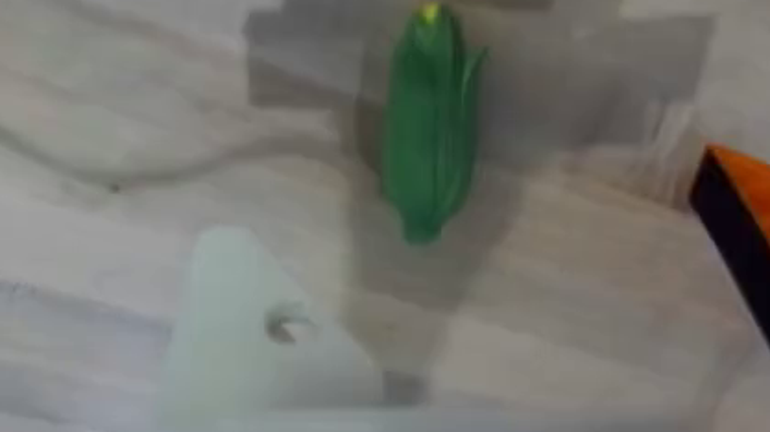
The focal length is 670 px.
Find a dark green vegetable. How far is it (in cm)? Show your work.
Location: (429, 141)
Edges: (419, 241), (444, 8)
Apparent span = sqrt((444 - 419)**2 + (241 - 8)**2) = 234 px
Actual span ~ 8.9 cm
Depth = focal length * actual span / apparent span = 670 * 8.9 / 234 = 25.5 cm
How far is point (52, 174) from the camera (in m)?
0.278
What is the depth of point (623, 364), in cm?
33.7
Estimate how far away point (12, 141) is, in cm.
27.1
